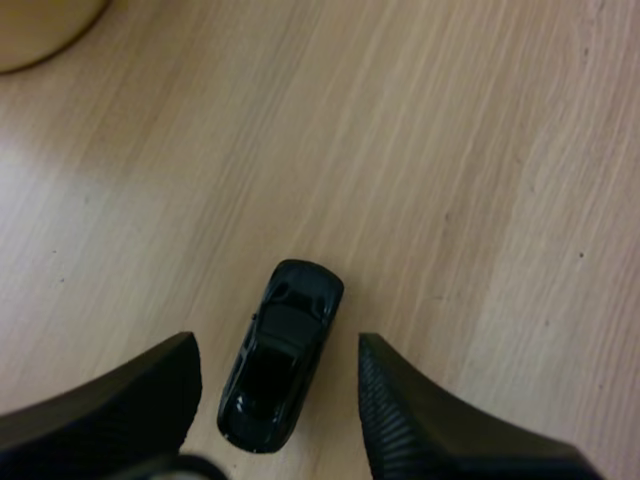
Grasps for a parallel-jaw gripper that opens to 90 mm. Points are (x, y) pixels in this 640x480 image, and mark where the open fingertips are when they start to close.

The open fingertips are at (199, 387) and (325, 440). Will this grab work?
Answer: Yes

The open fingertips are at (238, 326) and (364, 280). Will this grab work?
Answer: No

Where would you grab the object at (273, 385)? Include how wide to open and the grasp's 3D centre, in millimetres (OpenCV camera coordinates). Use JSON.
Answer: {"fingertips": [[224, 326], [346, 376]], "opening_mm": 52, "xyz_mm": [-15, 42, 151]}

